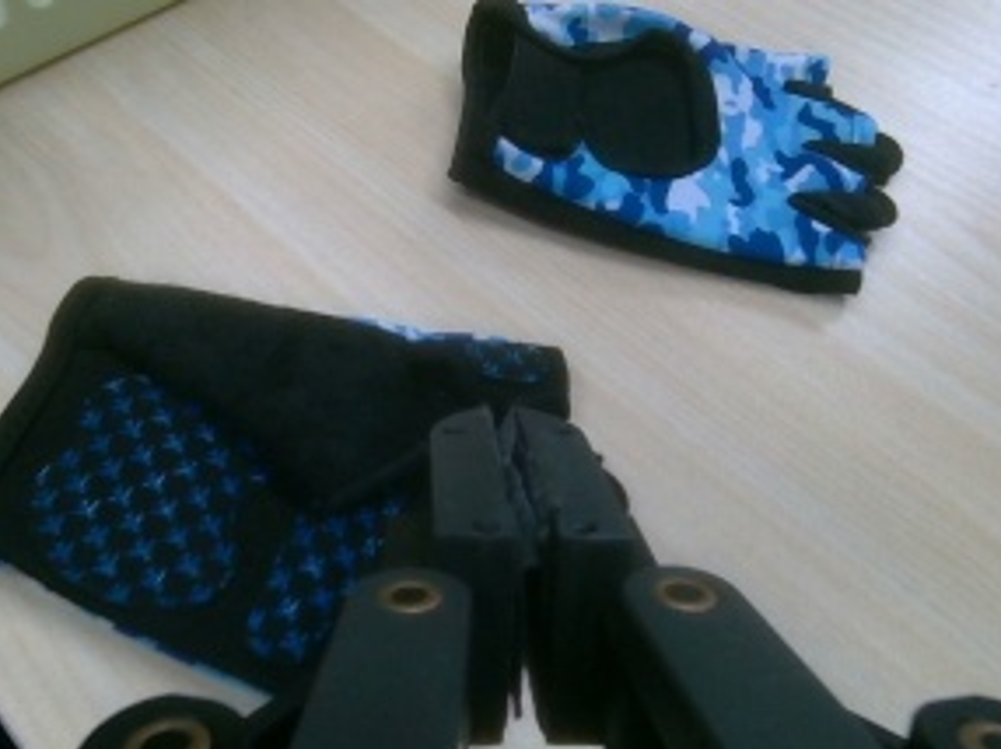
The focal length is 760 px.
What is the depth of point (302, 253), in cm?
19.5
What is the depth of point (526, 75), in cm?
20.4
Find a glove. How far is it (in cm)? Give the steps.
Pixel: (670, 141)
Endpoints: (467, 83), (886, 196)
Span in pixels = √((886 − 467)² + (196 − 83)²) = 434 px
Actual span ≈ 11.8 cm
Depth = focal length × actual span ÷ span in pixels = 760 × 11.8 ÷ 434 = 20.7 cm
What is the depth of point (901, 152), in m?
0.217
